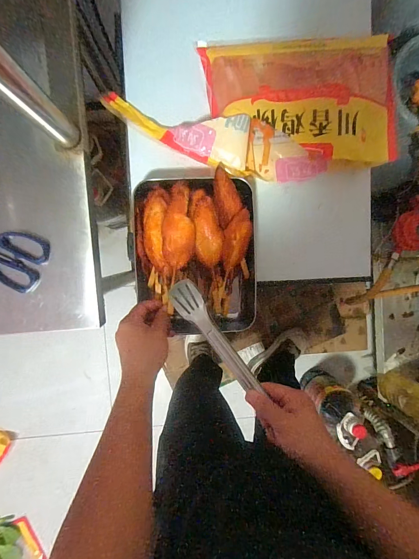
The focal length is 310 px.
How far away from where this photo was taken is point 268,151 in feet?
1.78

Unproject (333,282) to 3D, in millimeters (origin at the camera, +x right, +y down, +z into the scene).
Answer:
(506, 14, 1247)

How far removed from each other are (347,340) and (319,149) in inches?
38.74

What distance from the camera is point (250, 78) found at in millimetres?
511

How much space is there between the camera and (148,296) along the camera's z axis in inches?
20.21

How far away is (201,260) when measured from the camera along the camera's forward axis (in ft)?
1.55

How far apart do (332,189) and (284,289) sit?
0.74 m

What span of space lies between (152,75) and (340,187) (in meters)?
0.40

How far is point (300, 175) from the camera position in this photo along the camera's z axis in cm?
54.4

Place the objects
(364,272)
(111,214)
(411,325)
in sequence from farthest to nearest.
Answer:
(411,325)
(111,214)
(364,272)

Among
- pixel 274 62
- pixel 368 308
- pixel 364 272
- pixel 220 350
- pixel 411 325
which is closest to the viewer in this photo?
pixel 220 350

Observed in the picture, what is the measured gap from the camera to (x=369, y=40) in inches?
20.45

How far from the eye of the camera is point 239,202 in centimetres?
49.4

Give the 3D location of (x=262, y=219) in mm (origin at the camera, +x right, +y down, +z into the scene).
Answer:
(96, -109, 554)

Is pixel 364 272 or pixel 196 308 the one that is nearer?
pixel 196 308

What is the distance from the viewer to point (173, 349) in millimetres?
1226

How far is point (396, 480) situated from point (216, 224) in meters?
1.15

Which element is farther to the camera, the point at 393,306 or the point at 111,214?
the point at 393,306

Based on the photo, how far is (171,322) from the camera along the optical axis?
1.573 feet

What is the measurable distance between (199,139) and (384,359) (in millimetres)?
1065

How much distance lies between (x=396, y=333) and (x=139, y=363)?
1.05m

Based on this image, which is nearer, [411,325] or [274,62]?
[274,62]

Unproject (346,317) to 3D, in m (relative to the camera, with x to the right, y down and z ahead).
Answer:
(0.571, 0.159, 1.275)
